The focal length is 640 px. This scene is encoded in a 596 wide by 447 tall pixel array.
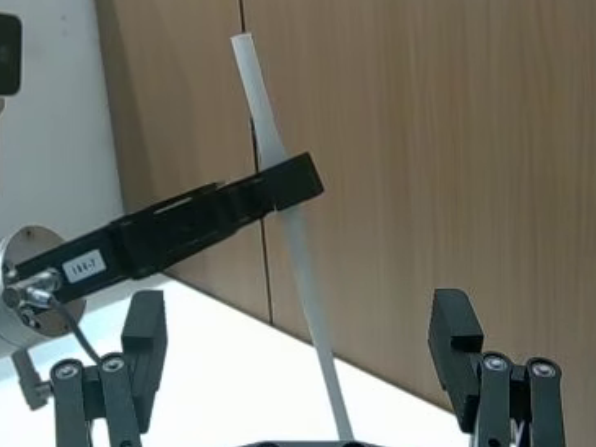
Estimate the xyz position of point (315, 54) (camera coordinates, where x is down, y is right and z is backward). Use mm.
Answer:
(-160, 17, -600)

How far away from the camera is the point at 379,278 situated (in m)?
0.619

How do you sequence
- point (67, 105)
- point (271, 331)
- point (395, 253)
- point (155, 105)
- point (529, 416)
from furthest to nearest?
1. point (67, 105)
2. point (155, 105)
3. point (271, 331)
4. point (395, 253)
5. point (529, 416)

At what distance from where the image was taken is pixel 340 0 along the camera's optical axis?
0.557 m

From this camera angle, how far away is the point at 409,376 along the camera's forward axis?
2.051 feet

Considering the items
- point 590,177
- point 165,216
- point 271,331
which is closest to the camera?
point 165,216

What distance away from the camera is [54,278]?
27.9cm

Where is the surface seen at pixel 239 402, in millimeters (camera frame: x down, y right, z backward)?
(171, -58, -630)

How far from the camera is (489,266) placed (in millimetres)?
520

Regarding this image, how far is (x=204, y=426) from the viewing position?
1.964 ft

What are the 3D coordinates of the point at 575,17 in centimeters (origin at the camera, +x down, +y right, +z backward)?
(-13.3, 17.7, -41.1)

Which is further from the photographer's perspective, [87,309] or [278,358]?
[87,309]

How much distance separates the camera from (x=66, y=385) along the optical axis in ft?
0.470

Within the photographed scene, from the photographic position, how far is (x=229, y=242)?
0.802 meters

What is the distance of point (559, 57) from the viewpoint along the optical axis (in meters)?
0.426

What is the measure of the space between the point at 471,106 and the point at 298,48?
20.0 centimetres

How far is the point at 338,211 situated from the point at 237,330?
0.223 meters

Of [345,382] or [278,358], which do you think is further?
[278,358]

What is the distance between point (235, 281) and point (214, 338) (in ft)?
0.289

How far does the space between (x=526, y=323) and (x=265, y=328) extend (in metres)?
0.338

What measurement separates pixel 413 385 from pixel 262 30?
381 millimetres

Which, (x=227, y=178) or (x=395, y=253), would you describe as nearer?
(x=395, y=253)

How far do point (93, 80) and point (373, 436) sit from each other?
665 millimetres
